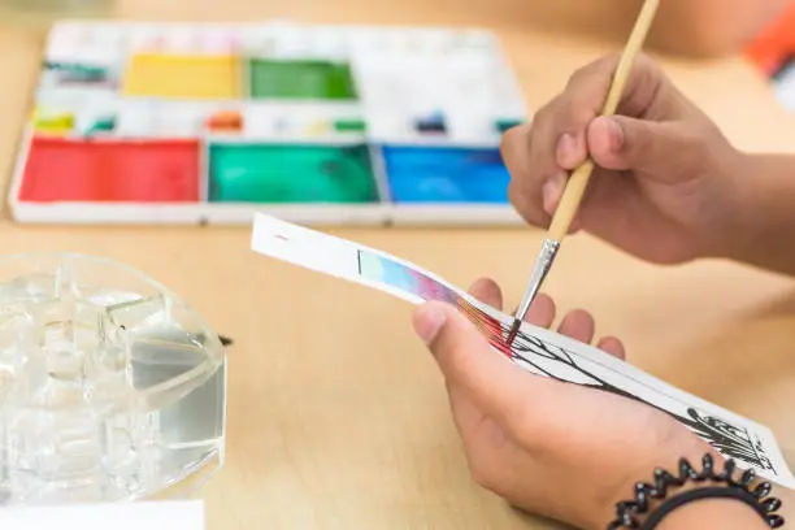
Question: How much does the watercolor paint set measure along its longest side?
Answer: approx. 0.240 m

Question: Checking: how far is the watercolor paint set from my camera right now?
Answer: approx. 0.808 m

